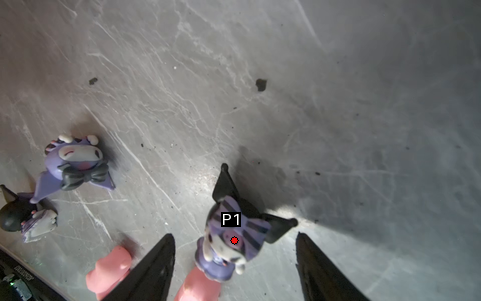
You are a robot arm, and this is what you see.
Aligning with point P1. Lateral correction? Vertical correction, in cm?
0.1 centimeters right, then 0.9 centimeters up

